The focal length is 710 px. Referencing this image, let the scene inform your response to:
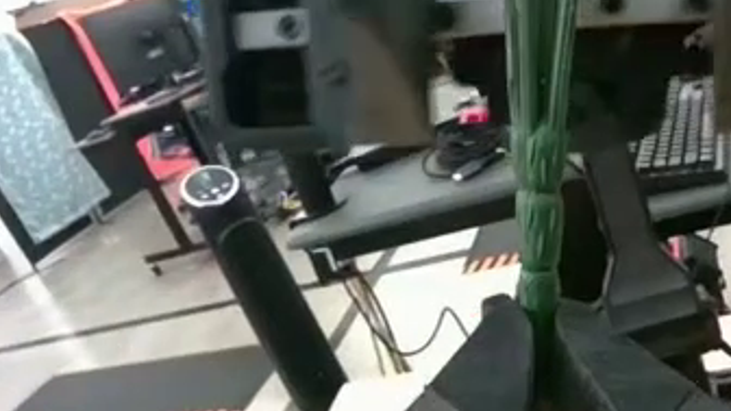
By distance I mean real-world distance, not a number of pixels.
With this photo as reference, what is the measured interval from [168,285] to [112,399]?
1191 mm

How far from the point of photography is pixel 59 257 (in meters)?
5.865

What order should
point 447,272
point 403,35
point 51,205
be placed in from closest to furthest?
1. point 403,35
2. point 447,272
3. point 51,205

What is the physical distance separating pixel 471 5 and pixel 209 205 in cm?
144.6

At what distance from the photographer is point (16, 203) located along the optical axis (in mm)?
5543

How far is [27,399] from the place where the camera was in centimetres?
368.4

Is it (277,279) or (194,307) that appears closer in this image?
(277,279)

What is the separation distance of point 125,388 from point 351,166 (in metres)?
2.507

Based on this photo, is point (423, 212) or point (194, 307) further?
point (194, 307)

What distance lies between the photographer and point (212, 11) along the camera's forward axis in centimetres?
17.8

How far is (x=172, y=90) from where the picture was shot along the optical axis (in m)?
4.367

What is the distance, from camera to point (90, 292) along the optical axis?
488.6cm

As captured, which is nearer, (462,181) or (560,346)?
(560,346)

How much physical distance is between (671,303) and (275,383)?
247.2 centimetres

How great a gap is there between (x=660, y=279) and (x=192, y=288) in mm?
3918

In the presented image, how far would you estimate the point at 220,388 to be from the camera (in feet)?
9.743

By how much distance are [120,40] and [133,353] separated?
181.5 centimetres

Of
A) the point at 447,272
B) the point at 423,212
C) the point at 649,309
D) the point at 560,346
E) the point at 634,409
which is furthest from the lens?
the point at 447,272

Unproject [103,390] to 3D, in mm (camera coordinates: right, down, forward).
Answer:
(-1165, 837, 3396)

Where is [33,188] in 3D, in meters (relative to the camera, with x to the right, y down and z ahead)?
(-2.386, -0.128, 5.568)

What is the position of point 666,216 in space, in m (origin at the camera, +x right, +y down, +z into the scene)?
(0.370, 0.013, 0.822)

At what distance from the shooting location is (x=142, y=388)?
324.9 cm

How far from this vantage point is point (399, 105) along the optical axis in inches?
5.97
